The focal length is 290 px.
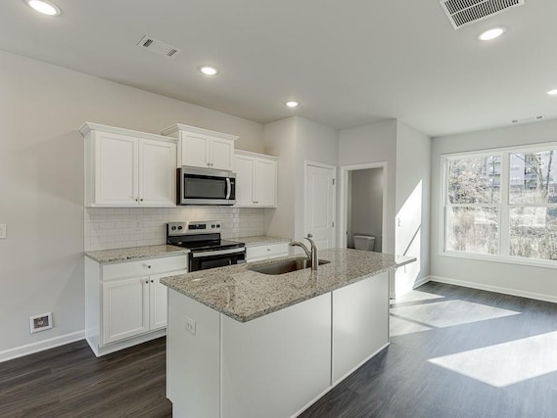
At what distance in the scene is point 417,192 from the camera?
5.02 metres

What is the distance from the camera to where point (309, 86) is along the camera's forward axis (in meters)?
3.28

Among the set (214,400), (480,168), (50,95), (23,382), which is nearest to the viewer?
(214,400)

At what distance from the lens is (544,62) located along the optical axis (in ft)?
8.59

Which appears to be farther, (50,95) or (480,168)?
(480,168)

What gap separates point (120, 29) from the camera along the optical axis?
2248 millimetres

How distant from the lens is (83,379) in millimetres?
2319

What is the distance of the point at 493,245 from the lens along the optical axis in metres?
4.92

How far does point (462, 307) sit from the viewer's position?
4.02 m

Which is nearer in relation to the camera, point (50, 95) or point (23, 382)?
point (23, 382)

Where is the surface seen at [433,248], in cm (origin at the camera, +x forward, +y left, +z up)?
(552, -295, -74)

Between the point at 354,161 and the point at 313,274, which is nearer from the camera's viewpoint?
the point at 313,274

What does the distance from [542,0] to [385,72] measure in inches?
48.6

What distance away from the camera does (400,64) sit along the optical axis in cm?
272

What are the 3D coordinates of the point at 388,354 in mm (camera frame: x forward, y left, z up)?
(2745, -1038, -1381)

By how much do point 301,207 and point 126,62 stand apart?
284cm

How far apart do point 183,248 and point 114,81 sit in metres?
1.98

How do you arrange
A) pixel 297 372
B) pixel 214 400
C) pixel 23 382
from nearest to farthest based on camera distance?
pixel 214 400 < pixel 297 372 < pixel 23 382

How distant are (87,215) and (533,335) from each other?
16.3 feet

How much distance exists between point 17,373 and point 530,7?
15.4ft

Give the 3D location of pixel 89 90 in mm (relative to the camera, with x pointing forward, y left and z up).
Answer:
(3036, 1976, 1240)

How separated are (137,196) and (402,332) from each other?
3259mm

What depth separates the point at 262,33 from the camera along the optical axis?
2.27 meters
